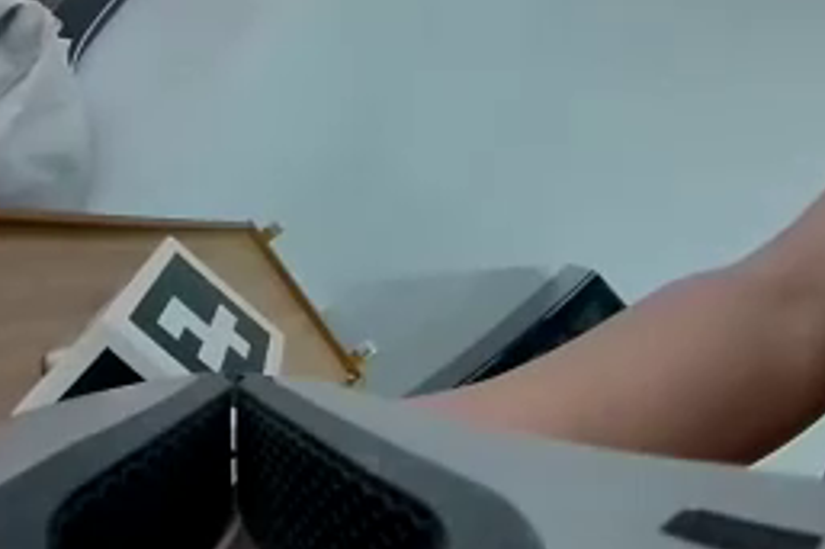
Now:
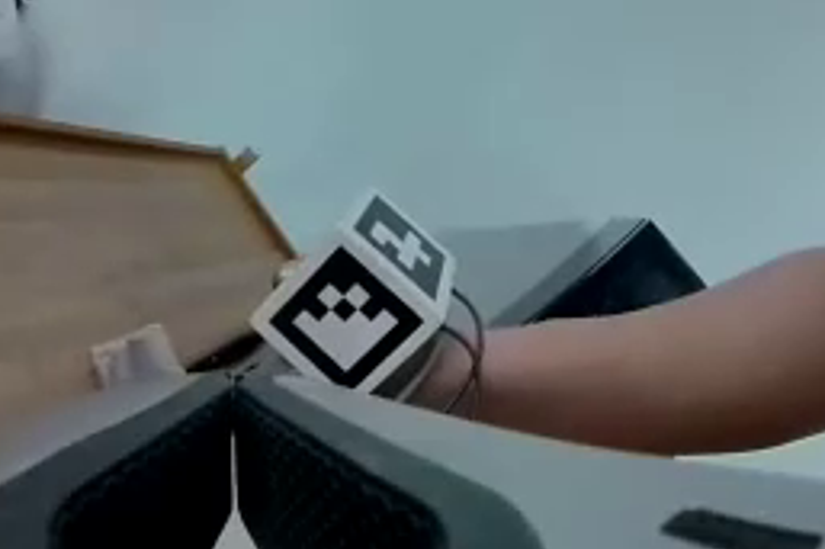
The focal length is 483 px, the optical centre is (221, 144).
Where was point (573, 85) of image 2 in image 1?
[534, 147]
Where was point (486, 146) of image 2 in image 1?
[456, 200]
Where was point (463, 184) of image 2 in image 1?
[436, 233]
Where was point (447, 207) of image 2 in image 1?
[421, 253]
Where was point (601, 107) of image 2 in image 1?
[559, 167]
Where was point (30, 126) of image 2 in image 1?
[128, 222]
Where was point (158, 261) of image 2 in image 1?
hidden
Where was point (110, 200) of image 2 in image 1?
hidden
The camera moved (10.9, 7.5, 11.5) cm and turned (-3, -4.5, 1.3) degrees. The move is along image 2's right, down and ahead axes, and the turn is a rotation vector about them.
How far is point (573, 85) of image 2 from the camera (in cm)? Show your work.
Match in image 1: (534, 147)
Lens distortion: too large to triangulate
Depth ≈ 107.1 cm
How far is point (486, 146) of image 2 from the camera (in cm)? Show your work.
Match in image 1: (456, 200)
Lens distortion: too large to triangulate
Depth ≈ 117.1 cm
